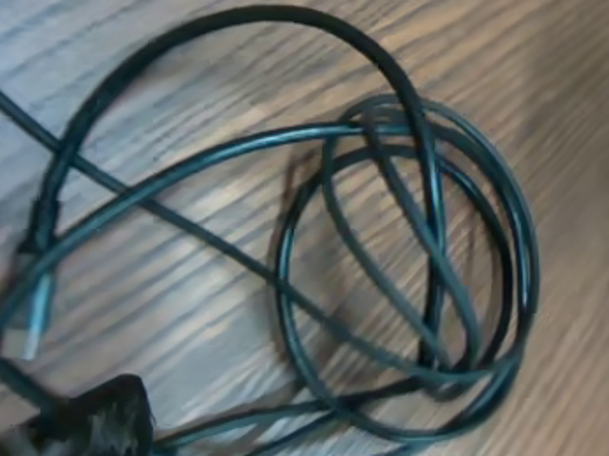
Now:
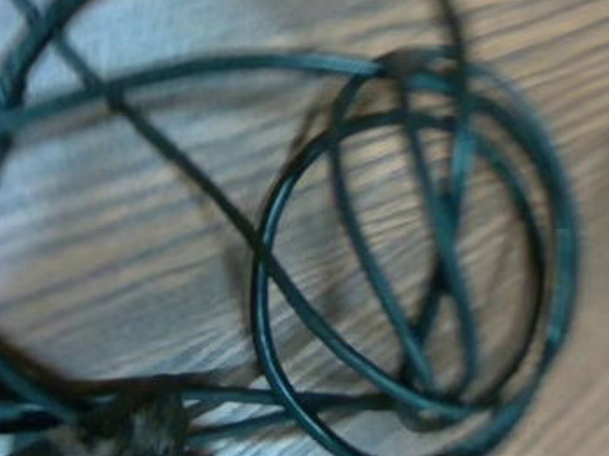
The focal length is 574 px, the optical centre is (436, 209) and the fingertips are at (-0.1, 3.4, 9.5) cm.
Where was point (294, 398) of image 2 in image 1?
[333, 401]
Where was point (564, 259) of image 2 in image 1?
[520, 237]
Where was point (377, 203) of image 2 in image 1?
[365, 224]
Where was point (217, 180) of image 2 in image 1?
[230, 240]
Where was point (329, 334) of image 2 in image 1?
[352, 338]
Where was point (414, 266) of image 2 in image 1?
[406, 267]
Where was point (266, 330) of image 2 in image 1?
[299, 349]
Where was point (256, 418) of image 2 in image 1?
[303, 426]
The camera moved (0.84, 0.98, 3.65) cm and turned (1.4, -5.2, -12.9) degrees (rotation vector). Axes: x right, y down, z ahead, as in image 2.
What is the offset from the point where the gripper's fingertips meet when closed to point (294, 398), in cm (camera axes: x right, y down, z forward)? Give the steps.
Same point in image 1: (333, 401)
Lens distortion: small
Corrected for the turn = (333, 401) rotated by (-1.4, 5.2, 12.9) degrees = (344, 392)
Parallax in x = 344 − 294 = 50 px
Pixels from centre = 344 − 436 = -92 px
Depth = (focal length × move right − pixels from centre × move ahead) ÷ parallax = (574 × 0.84 − (-92) × 3.65) ÷ 50 = (482.16 − (-335.8)) ÷ 50 = 817.96 ÷ 50 = 16.4 cm
Right of the camera = (x − centre x) × depth ÷ focal length = (294 − 436) × 16.4 ÷ 574 = -4.1 cm
Down from the camera = (y − centre y) × depth ÷ focal length = (398 − 209) × 16.4 ÷ 574 = 5.4 cm
From the fingertips = (right, down, depth) − fingertips = (-4.1, 5.4, 16.4) − (-0.1, 3.4, 9.5) = (-4.0, 2.0, 6.9) cm
Between the fingers? no
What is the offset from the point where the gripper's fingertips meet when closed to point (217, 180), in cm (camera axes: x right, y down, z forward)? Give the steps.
Same point in image 1: (230, 240)
Lens distortion: small
Corrected for the turn = (230, 240) rotated by (-1.4, 5.2, 12.9) degrees = (283, 213)
Parallax in x = 283 − 217 = 66 px
Pixels from centre = 283 − 436 = -153 px
Depth = (focal length × move right − pixels from centre × move ahead) ÷ parallax = (574 × 0.84 − (-153) × 3.65) ÷ 66 = (482.16 − (-558.45)) ÷ 66 = 1040.61 ÷ 66 = 15.8 cm
Right of the camera = (x − centre x) × depth ÷ focal length = (217 − 436) × 15.8 ÷ 574 = -6.0 cm
Down from the camera = (y − centre y) × depth ÷ focal length = (180 − 209) × 15.8 ÷ 574 = -0.8 cm
From the fingertips = (right, down, depth) − fingertips = (-6.0, -0.8, 15.8) − (-0.1, 3.4, 9.5) = (-5.9, -4.2, 6.3) cm
Between the fingers? no
